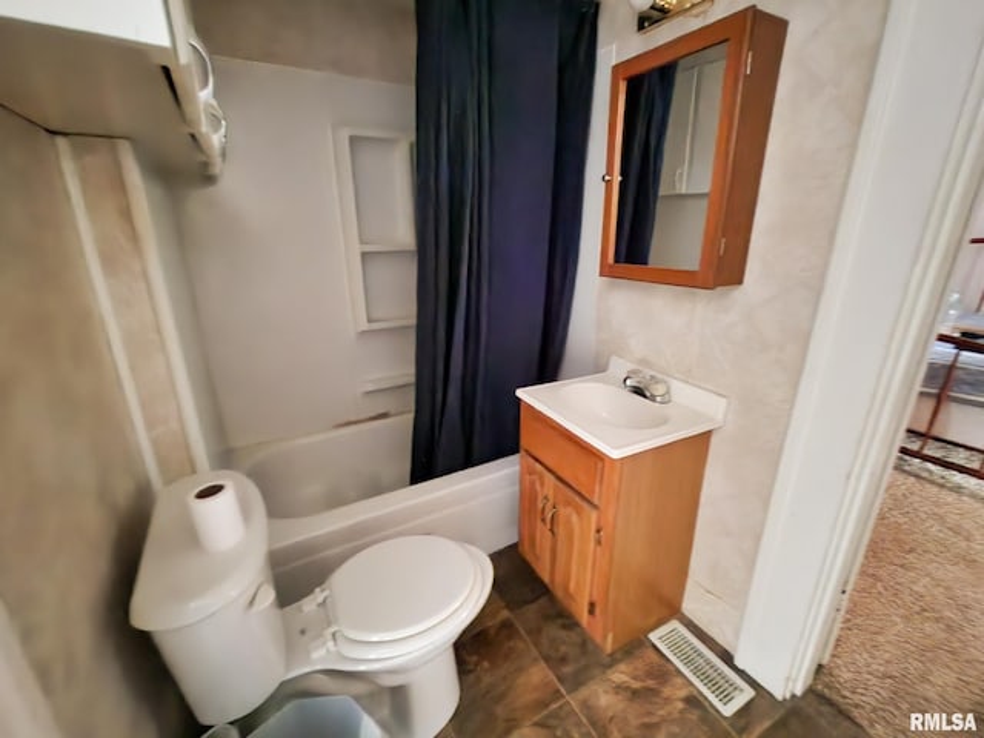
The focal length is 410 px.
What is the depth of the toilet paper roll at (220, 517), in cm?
79.2
